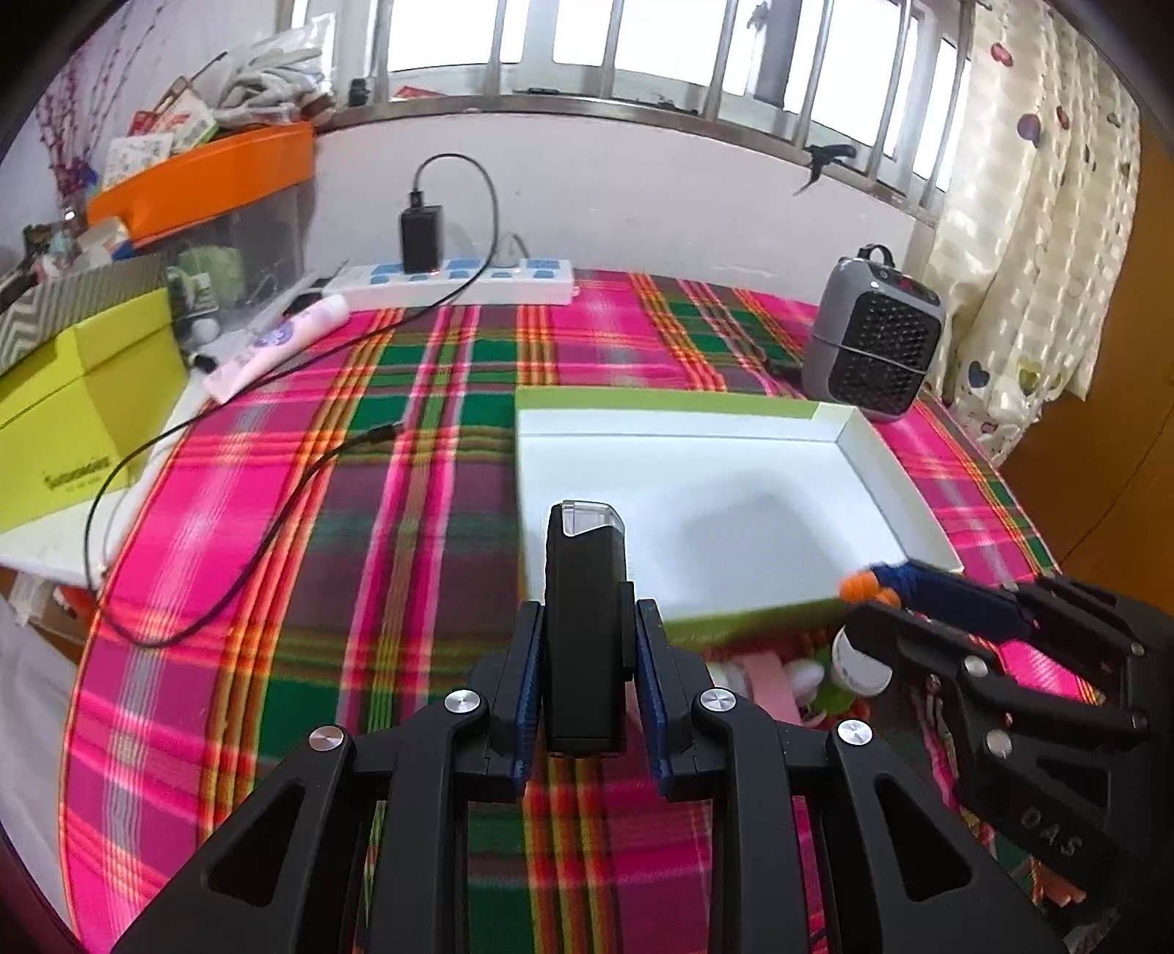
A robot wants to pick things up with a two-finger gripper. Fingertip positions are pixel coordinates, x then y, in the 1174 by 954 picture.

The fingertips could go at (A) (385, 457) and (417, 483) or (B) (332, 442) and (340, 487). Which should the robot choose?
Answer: B

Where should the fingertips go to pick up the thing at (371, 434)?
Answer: [[339, 429], [374, 476]]

